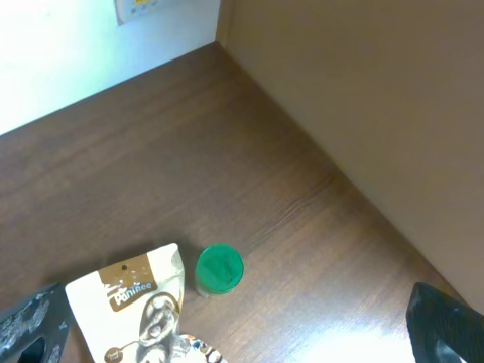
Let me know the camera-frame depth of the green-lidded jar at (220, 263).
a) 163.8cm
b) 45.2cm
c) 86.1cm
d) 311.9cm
b

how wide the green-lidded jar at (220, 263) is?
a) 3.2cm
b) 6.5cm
b

